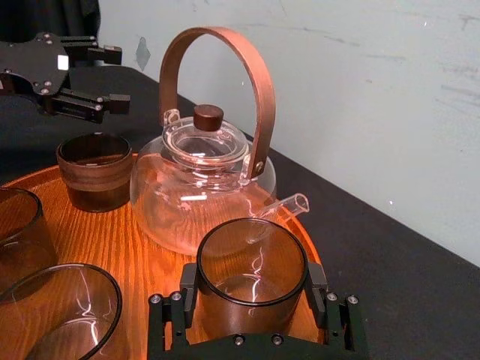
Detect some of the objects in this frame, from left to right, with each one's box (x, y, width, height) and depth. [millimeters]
1. round wooden tray: [6, 166, 316, 194], 282 mm
2. glass teapot: [130, 27, 178, 228], 250 mm

